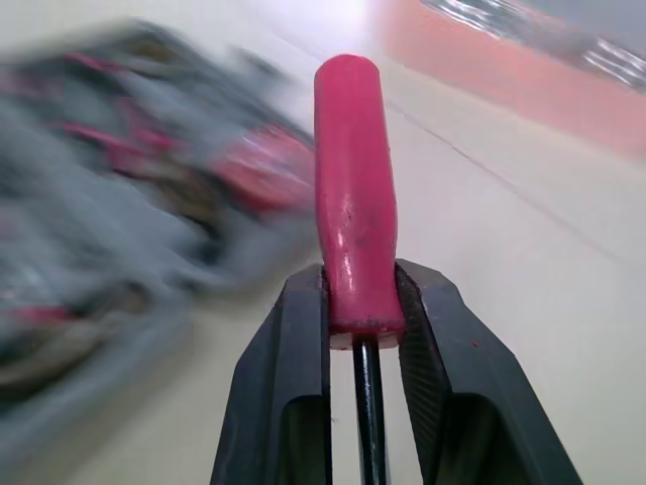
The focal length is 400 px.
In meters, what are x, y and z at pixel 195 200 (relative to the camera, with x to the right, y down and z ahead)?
(-0.065, -0.022, 0.202)

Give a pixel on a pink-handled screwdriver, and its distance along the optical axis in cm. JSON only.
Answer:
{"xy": [352, 183], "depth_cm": 9.9}

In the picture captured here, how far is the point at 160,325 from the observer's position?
6.30 inches

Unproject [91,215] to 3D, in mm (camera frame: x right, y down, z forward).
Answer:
(-106, -13, 181)

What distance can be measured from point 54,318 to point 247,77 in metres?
0.211

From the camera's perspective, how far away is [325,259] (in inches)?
3.77

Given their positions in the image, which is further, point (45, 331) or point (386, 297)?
point (45, 331)

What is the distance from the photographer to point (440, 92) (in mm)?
347

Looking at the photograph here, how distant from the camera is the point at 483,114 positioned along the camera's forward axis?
341mm

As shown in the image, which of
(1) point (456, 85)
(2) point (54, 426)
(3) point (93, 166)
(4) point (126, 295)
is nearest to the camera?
(2) point (54, 426)

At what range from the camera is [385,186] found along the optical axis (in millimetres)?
100

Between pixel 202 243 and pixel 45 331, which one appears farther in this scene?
pixel 202 243

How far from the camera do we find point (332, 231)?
9.6cm

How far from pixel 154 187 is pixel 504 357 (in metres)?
0.185

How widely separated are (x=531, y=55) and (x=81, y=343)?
38.9 centimetres

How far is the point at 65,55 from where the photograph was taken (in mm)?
251

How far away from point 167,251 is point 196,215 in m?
0.027

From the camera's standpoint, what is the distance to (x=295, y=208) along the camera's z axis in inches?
8.38
